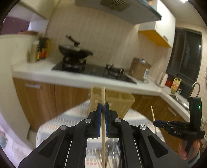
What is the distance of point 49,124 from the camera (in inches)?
10.18

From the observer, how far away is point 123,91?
37.5cm

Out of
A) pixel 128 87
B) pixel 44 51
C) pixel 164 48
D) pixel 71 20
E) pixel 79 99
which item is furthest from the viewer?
pixel 164 48

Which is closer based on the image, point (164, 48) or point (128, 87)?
point (128, 87)

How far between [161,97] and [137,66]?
469mm

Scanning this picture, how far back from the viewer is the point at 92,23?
30.01 inches

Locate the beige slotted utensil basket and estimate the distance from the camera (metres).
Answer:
(116, 102), 0.309 metres

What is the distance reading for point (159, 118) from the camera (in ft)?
2.376

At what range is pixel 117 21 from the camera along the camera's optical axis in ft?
2.650

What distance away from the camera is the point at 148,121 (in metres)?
0.418

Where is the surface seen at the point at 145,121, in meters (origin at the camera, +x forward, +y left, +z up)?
(0.415, -0.262, -0.224)

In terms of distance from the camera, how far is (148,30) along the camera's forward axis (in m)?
0.755

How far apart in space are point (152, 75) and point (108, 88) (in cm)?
117.7

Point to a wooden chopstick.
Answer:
(103, 95)

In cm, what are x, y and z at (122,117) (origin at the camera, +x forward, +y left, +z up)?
(37.8, -10.0, -16.6)

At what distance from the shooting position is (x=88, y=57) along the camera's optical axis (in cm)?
96.7

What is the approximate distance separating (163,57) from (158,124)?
1401 millimetres

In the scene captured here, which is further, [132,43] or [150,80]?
[150,80]

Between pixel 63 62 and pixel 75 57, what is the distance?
0.499 feet

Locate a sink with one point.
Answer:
(177, 99)

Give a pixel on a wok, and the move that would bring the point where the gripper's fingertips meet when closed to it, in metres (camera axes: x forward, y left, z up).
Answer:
[75,51], offset (0.399, 0.211, 0.286)
